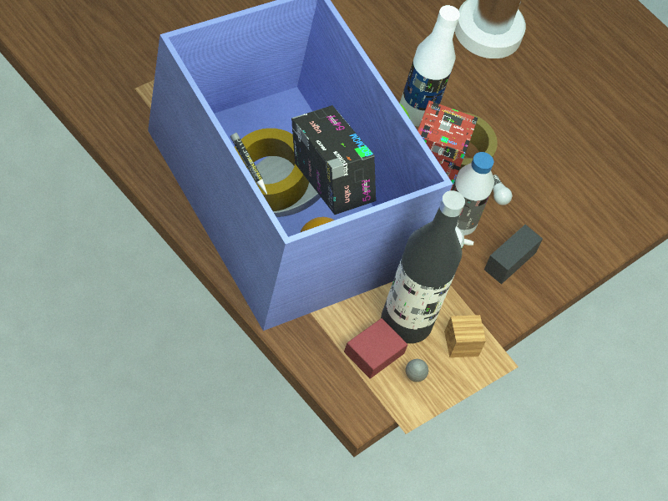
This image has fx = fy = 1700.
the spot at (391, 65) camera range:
2.7 m
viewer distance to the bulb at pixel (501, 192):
2.6 m
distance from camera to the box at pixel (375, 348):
2.4 m
